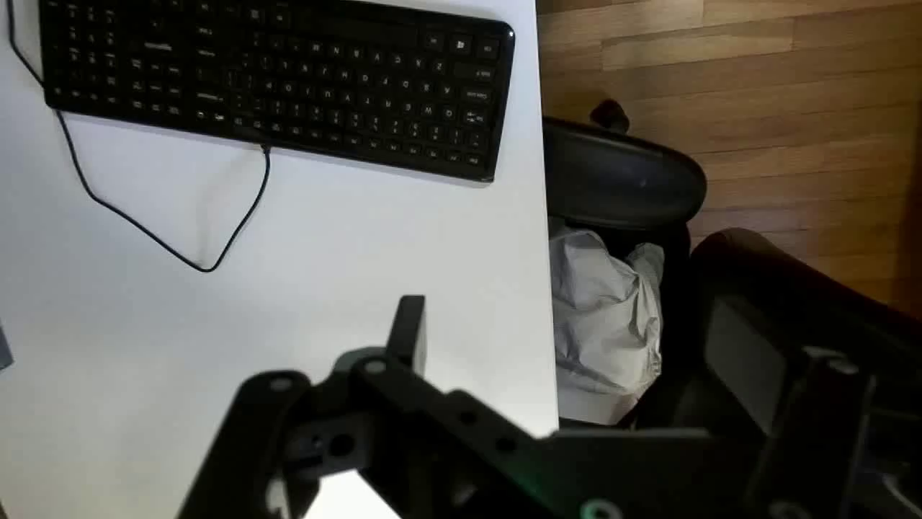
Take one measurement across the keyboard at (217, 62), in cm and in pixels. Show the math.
Actual size ~ 44.6 cm
Edges: (41, 37), (505, 103)
Apparent size = sqrt((505 - 41)**2 + (103 - 37)**2) = 469 px
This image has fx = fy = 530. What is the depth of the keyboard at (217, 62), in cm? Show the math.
Depth = focal length * actual size / apparent size = 530 * 44.6 / 469 = 50.4 cm
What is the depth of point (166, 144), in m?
0.535
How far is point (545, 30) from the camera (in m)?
1.115
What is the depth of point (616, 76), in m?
1.122
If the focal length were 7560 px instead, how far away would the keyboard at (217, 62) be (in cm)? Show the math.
Depth = focal length * actual size / apparent size = 7560 * 44.6 / 469 = 718.9 cm
